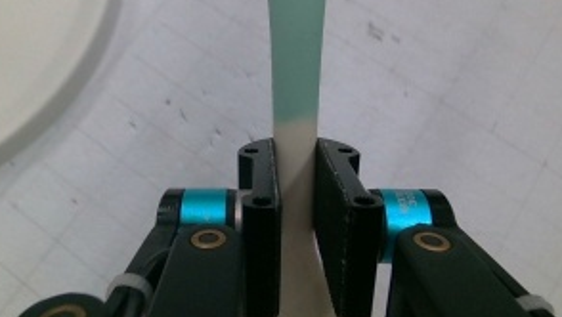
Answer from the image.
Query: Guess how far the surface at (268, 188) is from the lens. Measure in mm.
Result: 82 mm
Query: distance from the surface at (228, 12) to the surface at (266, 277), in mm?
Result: 138 mm
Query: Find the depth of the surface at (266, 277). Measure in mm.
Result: 80 mm
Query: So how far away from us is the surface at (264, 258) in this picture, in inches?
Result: 3.1 in
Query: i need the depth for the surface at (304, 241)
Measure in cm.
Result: 9.9 cm
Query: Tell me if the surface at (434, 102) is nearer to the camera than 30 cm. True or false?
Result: true
